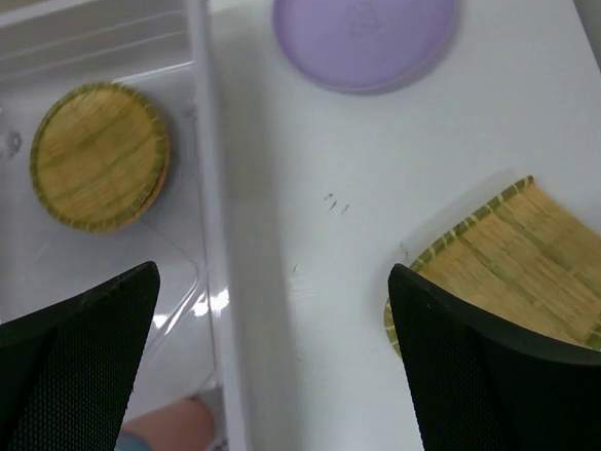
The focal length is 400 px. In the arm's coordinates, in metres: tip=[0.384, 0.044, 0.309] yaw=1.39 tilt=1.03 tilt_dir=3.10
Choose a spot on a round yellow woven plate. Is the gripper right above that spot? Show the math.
Round yellow woven plate: at (100, 151)
Spot straight below the gripper: (345, 277)
Offset right in the image ≈ -0.288 m
Offset up in the image ≈ 0.149 m
Image right, in the arm's axes = (cos(yaw), sin(yaw)) = (cos(1.39), sin(1.39)) = (0.180, 0.984)
Image up, in the arm's axes = (-sin(yaw), cos(yaw)) = (-0.984, 0.180)
Move = offset right × image right + offset up × image up = -0.288 × (0.180, 0.984) + 0.149 × (-0.984, 0.180) = (-0.198, -0.257) m
Goal = tip + move = (0.384, 0.044) + (-0.198, -0.257) = (0.186, -0.213) m
Distance to move = √((-0.198)² + (-0.257)²) = 0.324 m
Lined up (within 0.02 m)? 0.324 ≥ 0.02, so no
